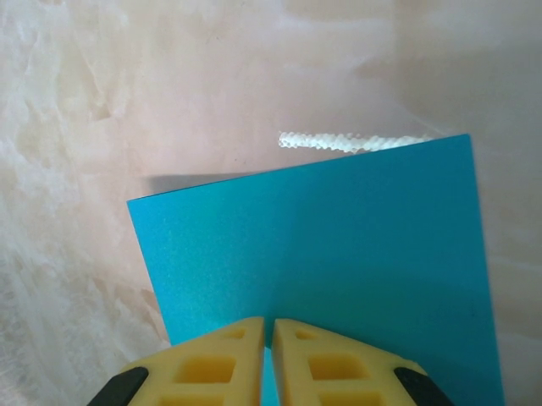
distance from camera to pixel column 356, row 318? Reply in plain English.
The distance between the lens and pixel column 356, row 318 is 7.8 cm.
distance from camera to pixel column 353, row 89? Reply in plain English.
The distance between the lens and pixel column 353, row 89 is 6.6 cm.
distance from camera to pixel column 32, row 226? Reply in plain English.
The distance between the lens and pixel column 32, row 226 is 17.5 cm.
distance from camera to pixel column 264, row 175? Reply in plain English.
The distance between the lens and pixel column 264, row 175 is 8.2 cm.
